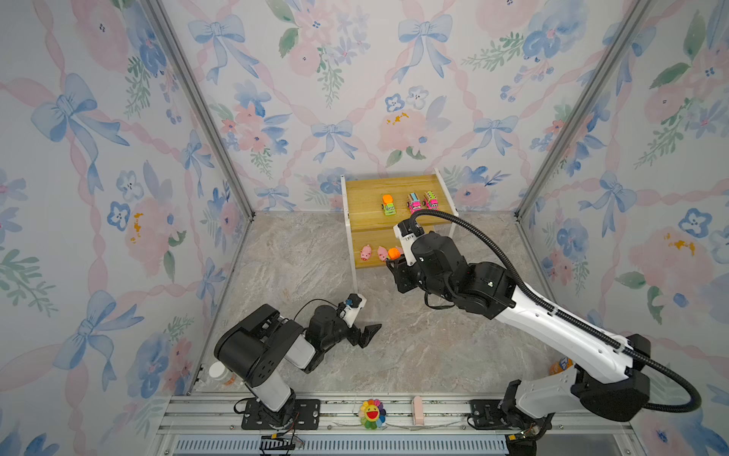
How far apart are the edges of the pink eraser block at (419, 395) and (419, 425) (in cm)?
6.7
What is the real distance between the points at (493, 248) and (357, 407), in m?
0.60
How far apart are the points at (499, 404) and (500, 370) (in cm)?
9.6
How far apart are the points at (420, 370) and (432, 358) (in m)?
0.06
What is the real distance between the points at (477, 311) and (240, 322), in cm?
41.1
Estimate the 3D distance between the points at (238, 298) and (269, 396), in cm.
48.0
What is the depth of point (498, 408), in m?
0.76
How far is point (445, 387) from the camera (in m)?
0.80
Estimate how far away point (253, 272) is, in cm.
104.2
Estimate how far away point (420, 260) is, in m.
0.48
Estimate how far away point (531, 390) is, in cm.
60.6
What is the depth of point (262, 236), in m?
1.15
